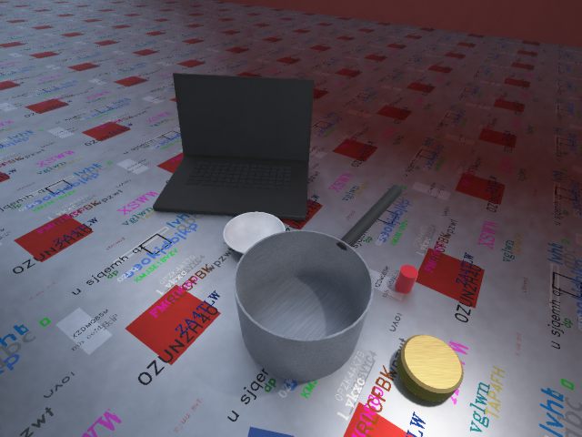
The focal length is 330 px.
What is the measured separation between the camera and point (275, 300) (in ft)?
1.862

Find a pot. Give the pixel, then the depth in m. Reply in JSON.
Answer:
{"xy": [306, 298], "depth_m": 0.574}

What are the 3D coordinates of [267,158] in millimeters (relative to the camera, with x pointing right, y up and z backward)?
(-65, 167, -914)

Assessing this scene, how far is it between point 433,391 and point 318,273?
251mm

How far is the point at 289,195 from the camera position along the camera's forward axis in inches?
31.31

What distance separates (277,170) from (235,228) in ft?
0.831

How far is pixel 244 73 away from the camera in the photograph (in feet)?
5.177

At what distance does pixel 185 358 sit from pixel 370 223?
36.3 cm

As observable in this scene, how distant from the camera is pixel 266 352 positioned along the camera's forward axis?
1.442ft

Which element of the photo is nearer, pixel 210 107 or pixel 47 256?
pixel 47 256

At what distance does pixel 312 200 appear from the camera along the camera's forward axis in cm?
80.1

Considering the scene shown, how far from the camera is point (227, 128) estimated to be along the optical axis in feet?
2.883

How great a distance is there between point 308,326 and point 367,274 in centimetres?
13.5

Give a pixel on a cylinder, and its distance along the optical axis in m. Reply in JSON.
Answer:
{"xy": [406, 279], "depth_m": 0.568}

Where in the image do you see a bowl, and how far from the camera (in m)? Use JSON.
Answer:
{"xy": [250, 229], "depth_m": 0.707}

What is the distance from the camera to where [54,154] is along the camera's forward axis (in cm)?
94.1

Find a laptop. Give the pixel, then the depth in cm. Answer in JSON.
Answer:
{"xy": [241, 146], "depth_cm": 90.0}

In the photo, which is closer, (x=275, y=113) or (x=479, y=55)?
(x=275, y=113)

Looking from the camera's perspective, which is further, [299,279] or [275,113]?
[275,113]

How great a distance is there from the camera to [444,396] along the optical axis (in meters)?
0.438

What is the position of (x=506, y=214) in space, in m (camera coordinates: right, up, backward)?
(0.517, 0.010, -0.778)
